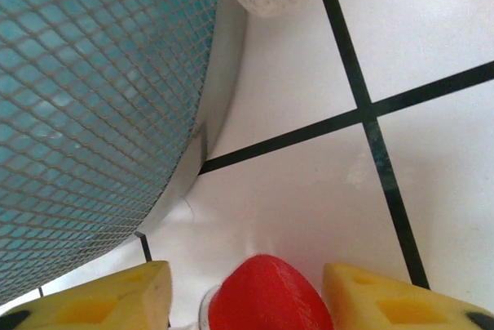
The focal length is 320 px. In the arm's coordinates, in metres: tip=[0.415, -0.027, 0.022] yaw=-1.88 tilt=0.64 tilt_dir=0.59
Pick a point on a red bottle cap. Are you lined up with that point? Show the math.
Red bottle cap: at (267, 309)
Going straight down, the gripper lands at: (246, 277)
Error right in the picture: about 0.012 m
Error up in the picture: about 0.000 m
Picture right, in the arm's axes = (cos(yaw), sin(yaw)) = (cos(-1.88), sin(-1.88)) = (-0.304, -0.953)
Picture up, in the arm's axes = (-sin(yaw), cos(yaw)) = (0.953, -0.304)
Move = error right * picture right + error up * picture up = 0.012 * (-0.304, -0.953) + 0.000 * (0.953, -0.304) = (-0.004, -0.011) m
Goal = tip + move = (0.415, -0.027) + (-0.004, -0.011) = (0.411, -0.038) m
Distance to move = sqrt((-0.004)^2 + (-0.011)^2) = 0.012 m
Lined up (within 0.02 m)? 0.012 < 0.02, so yes
